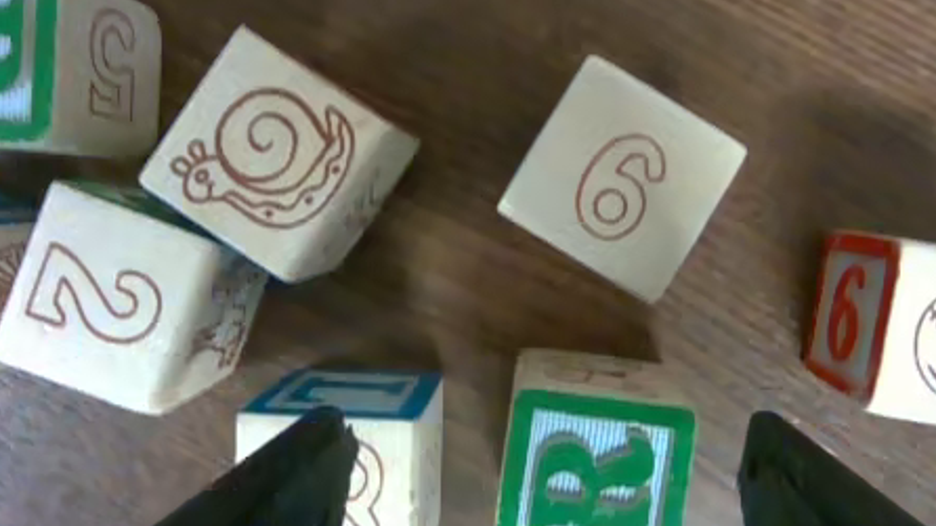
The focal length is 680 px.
Q1. Are my fingertips within 2 inches of the block at <17, 49>?
A1. no

Q2. For this frame, decide whether the end effector is aligned with the plain pale cube at <628, 166> to within 0.8 inches.
A2. no

Q3. Along the viewing direction, how far away is the plain pale cube at <628, 166> (inches)? Roughly is fine. Number only.
A3. 4

